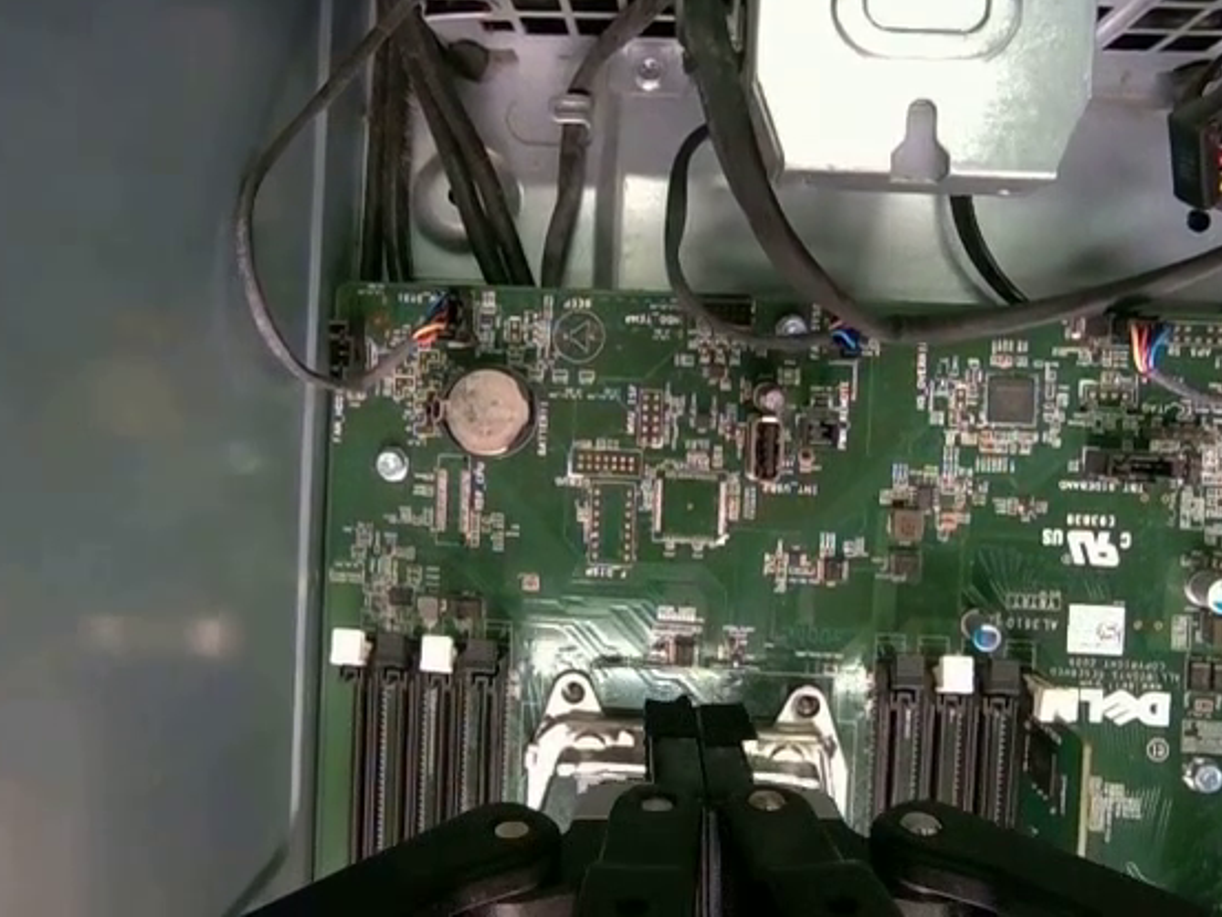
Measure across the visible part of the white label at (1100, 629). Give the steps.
True size ≈ 1.3 cm
Edges: (1069, 628), (1124, 631)
Size in pixels = √((1124 − 1069)² + (631 − 628)²) = 55 px
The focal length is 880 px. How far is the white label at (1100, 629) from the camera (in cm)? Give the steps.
Depth = focal length × true size / size in pixels = 880 × 1.3 / 55 = 20.8 cm
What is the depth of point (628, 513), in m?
0.209
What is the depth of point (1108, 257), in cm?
21.6
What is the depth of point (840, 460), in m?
0.207
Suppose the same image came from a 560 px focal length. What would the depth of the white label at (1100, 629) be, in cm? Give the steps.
Depth = focal length × true size / size in pixels = 560 × 1.3 / 55 = 13.2 cm
